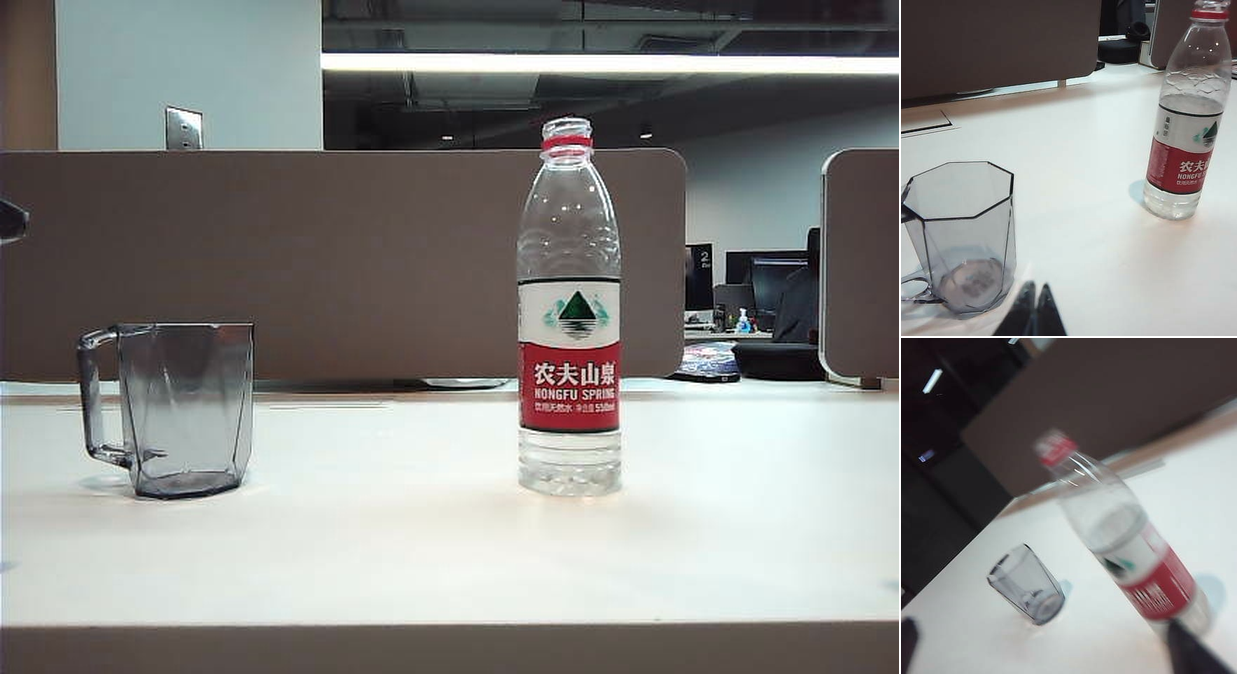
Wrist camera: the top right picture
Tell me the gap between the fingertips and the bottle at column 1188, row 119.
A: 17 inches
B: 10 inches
B
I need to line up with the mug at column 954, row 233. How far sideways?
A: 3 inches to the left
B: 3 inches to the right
A
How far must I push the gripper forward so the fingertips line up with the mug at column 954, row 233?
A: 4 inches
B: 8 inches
A
